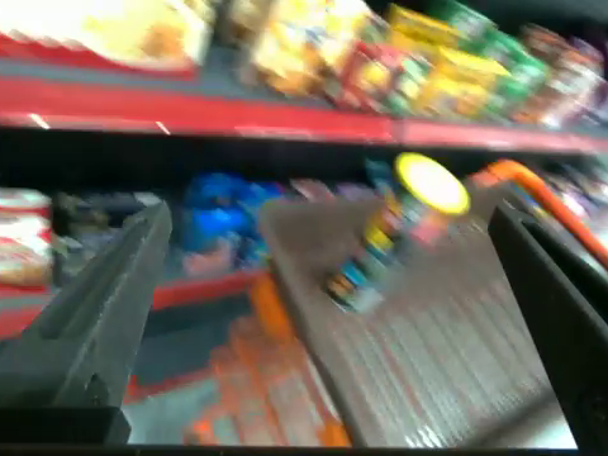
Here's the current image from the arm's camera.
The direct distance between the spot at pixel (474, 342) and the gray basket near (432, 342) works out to 0.076 metres.
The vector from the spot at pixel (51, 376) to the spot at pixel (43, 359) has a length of 0.005 metres.
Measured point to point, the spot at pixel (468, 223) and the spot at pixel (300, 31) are 0.467 metres apart.
